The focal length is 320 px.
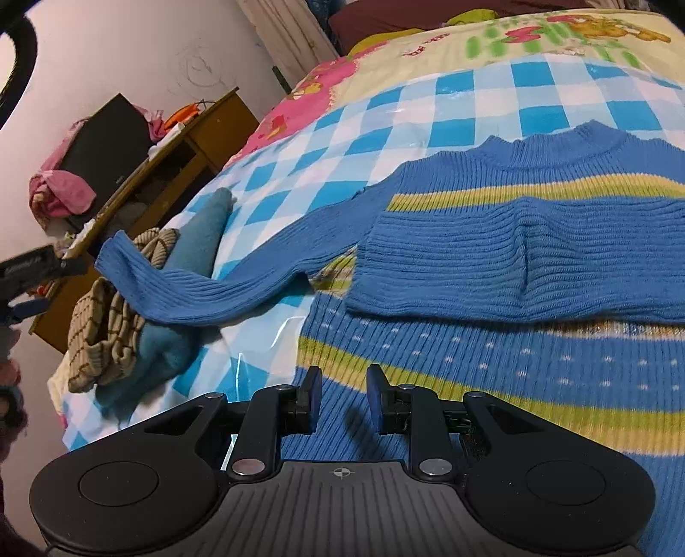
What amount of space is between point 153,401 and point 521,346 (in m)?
0.372

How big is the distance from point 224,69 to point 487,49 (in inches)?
75.23

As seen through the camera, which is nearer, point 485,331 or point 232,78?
point 485,331

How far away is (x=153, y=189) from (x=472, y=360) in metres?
1.324

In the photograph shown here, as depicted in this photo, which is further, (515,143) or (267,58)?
(267,58)

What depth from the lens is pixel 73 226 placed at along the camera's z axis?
1039 mm

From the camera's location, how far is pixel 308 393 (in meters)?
0.099

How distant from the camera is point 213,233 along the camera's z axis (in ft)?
1.406

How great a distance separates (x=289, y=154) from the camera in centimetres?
49.7

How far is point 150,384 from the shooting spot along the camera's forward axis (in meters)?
0.328

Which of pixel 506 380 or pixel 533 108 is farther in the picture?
pixel 533 108

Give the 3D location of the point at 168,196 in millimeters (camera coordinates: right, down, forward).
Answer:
(-689, -390, 1081)

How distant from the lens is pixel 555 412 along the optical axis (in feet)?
0.407

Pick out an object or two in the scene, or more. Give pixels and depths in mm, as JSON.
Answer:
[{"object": "blue-and-white checked sheet", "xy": [427, 98], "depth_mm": 363}]

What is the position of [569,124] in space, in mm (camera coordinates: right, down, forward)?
(226, -172, 226)

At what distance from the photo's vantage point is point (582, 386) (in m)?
0.122

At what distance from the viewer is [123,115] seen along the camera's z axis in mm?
1117

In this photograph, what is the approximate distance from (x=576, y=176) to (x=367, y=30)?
211.8cm
